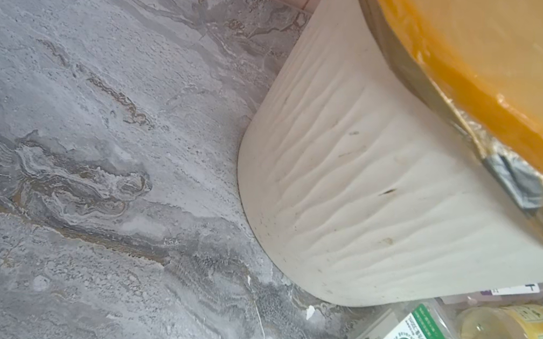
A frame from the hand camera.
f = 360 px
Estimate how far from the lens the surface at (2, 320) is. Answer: 21.1cm.
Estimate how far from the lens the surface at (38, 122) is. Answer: 27.6cm.
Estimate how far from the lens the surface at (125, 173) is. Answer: 29.3cm.
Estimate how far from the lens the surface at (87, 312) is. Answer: 23.6cm.
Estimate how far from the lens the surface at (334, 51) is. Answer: 20.6cm.
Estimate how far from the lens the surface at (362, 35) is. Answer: 18.5cm.
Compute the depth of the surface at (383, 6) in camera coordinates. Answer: 15.2cm.
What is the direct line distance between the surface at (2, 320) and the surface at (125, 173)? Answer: 13.0cm.
